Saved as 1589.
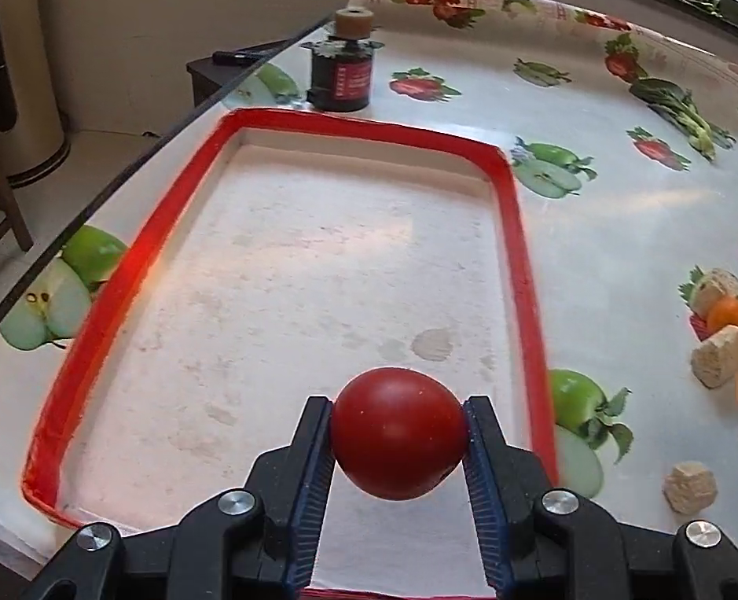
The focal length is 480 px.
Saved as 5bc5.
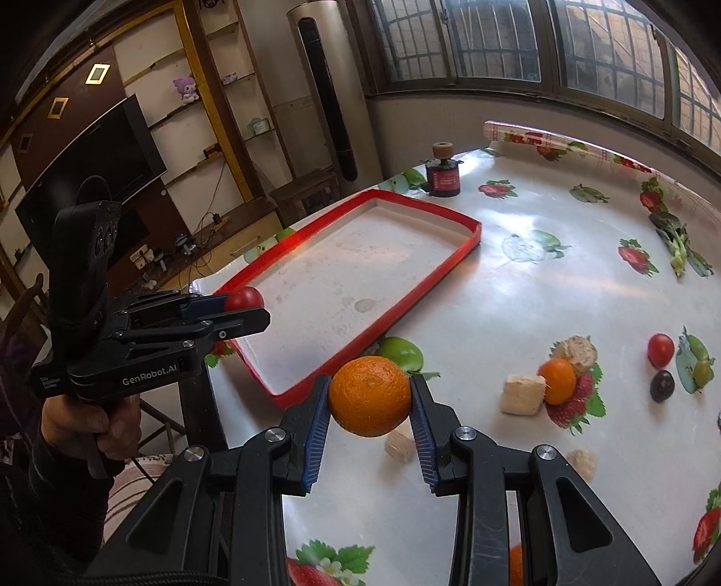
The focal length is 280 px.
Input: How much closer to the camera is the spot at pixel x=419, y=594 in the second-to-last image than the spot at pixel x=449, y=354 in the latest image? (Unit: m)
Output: 0.072 meters
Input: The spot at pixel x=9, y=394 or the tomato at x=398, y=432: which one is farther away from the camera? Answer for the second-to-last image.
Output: the spot at pixel x=9, y=394
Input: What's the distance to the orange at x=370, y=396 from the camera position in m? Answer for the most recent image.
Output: 0.102 meters
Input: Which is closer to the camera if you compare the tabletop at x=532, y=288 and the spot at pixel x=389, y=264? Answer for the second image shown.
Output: the tabletop at x=532, y=288
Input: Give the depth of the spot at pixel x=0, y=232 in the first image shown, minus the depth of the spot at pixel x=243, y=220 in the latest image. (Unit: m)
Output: -0.485 meters
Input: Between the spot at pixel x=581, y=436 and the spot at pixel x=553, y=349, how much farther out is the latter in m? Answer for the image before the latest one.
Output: 0.036 meters
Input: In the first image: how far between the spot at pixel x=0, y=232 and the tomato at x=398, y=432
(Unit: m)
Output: 1.622 meters
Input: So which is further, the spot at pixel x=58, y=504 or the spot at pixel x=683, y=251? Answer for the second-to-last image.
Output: the spot at pixel x=683, y=251
